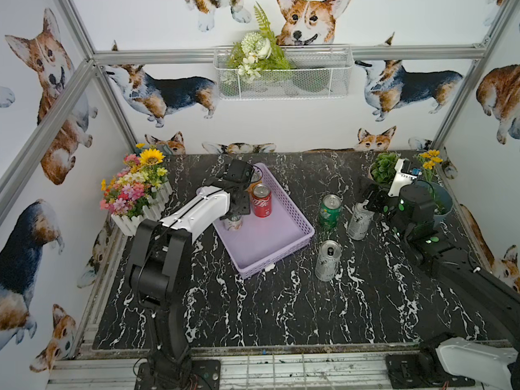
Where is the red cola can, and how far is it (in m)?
(262, 193), 0.975 m
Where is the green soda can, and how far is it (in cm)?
(329, 213), 95.5 cm
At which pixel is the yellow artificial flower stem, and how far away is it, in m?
(429, 158), 0.964 m
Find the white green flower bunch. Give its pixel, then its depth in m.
(258, 51), 0.792 m
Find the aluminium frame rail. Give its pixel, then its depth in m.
(84, 381), 0.761 m
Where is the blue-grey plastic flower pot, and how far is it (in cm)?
(443, 201), 96.8 cm
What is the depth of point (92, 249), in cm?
95.4
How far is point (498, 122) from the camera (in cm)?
93.5
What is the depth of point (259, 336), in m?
0.817
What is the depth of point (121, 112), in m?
1.085
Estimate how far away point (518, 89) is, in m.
0.861
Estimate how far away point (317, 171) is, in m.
1.189
